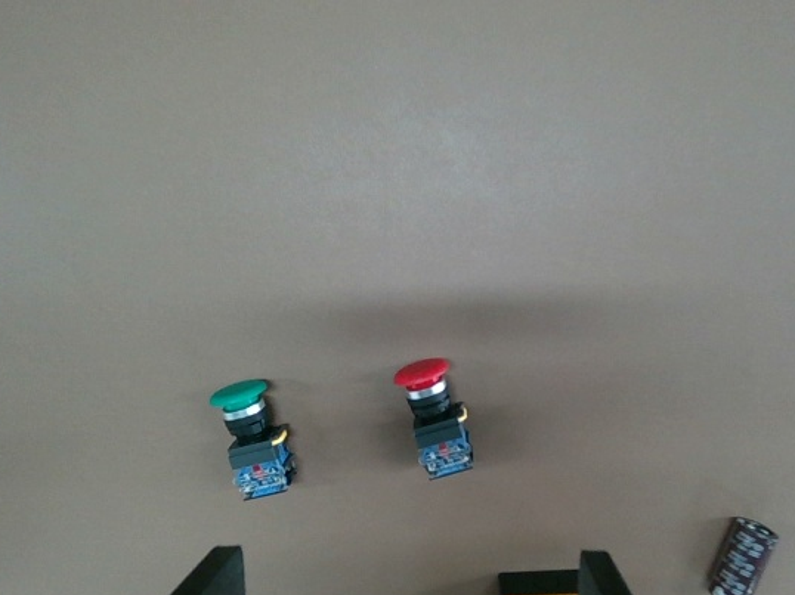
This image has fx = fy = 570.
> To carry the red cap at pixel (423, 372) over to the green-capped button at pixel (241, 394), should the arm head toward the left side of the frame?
yes
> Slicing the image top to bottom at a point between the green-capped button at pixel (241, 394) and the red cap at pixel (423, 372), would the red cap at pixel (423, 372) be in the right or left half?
right
